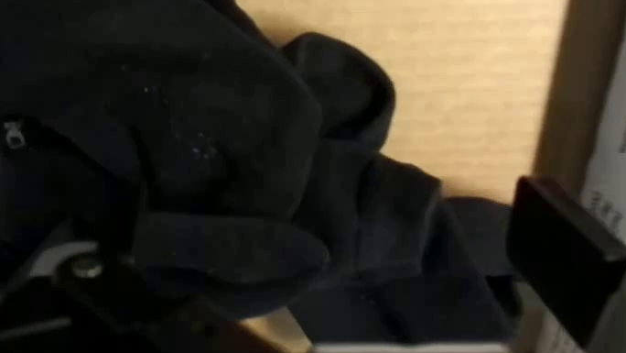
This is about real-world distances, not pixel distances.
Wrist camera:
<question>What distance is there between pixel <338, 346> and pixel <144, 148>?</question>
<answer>0.125 metres</answer>
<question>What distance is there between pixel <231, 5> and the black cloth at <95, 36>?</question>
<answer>0.044 metres</answer>
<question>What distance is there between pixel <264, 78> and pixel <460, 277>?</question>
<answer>0.109 metres</answer>
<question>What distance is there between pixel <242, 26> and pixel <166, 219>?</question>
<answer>0.069 metres</answer>
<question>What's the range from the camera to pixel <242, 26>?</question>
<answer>0.204 metres</answer>
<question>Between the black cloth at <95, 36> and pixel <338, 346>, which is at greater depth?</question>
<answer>pixel <338, 346></answer>
